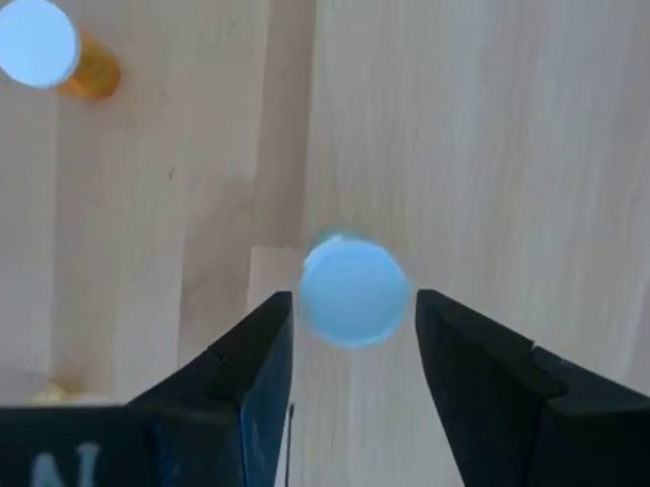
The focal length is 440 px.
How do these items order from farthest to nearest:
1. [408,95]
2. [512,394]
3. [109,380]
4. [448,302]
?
1. [109,380]
2. [408,95]
3. [448,302]
4. [512,394]

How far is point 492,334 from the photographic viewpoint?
3.23 inches

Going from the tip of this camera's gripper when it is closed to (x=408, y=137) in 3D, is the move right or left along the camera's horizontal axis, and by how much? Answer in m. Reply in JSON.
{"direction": "right", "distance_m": 0.024}

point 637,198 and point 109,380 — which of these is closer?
point 637,198

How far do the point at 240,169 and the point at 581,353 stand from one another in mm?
228

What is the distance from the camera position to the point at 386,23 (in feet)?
0.523

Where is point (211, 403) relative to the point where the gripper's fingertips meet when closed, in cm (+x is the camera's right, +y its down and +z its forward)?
(-2.2, 0.3, -5.2)

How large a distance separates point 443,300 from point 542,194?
0.093 meters

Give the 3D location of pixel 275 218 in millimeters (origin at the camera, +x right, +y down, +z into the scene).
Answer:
(-35, -18, 311)

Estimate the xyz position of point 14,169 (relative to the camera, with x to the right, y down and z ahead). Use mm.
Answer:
(-218, -52, 298)

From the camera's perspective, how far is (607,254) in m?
0.172

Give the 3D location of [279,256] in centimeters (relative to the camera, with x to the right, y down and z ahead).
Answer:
(-3.3, 0.9, 31.4)

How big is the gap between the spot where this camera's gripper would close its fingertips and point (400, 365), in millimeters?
75

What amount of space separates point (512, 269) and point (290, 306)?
0.109m

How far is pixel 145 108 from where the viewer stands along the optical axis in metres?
0.298

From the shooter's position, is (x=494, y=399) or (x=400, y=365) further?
(x=400, y=365)

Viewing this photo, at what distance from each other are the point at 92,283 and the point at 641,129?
1.074 feet

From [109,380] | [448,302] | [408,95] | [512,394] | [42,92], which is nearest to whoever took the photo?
[512,394]

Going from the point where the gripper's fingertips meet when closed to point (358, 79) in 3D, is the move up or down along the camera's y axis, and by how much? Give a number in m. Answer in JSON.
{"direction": "up", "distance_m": 0.079}

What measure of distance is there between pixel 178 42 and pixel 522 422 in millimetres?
310

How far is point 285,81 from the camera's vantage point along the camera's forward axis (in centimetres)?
30.0

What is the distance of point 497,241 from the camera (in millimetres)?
170

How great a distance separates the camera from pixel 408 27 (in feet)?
0.524

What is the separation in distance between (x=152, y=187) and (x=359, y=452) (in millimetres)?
223

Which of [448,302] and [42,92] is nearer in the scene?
[448,302]

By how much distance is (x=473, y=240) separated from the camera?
0.556 feet

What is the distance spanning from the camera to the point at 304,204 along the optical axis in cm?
16.7
